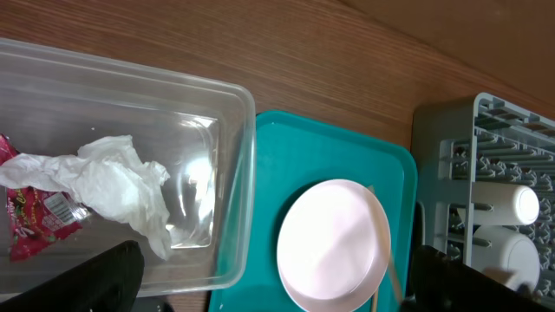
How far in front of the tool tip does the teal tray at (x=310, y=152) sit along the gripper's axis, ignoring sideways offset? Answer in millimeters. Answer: about 297 millimeters
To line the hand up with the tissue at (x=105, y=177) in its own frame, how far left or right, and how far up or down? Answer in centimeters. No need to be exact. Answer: left 16 centimeters and down 6 centimeters
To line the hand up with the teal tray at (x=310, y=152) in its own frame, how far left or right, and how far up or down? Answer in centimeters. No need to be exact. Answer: right 5 centimeters and down 10 centimeters
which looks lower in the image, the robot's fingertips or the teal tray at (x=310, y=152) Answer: the robot's fingertips
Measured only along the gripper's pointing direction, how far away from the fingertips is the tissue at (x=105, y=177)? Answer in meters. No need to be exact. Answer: about 0.15 meters
